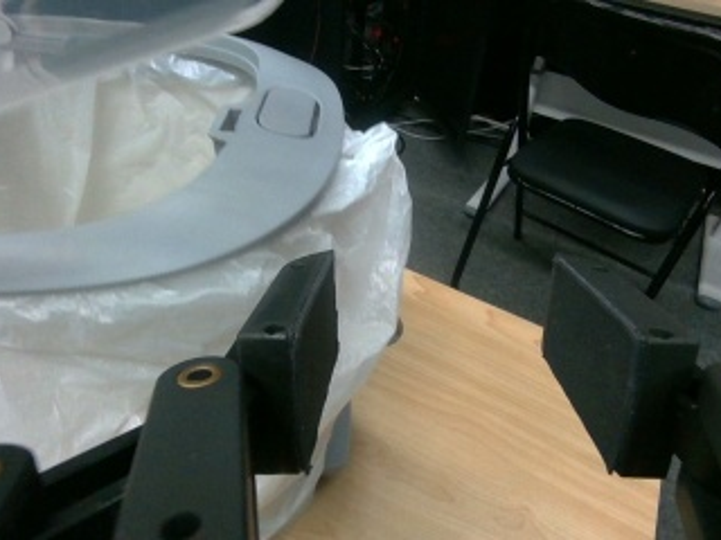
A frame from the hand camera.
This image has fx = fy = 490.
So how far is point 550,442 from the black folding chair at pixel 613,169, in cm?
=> 87.8 cm or so.
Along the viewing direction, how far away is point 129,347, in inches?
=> Depth: 5.4 in.
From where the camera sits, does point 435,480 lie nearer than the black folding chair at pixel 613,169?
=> Yes
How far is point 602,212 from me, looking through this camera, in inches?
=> Maybe 37.5 in.
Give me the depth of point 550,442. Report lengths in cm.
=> Its depth is about 36.3 cm.
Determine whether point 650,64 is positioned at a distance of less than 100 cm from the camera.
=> Yes
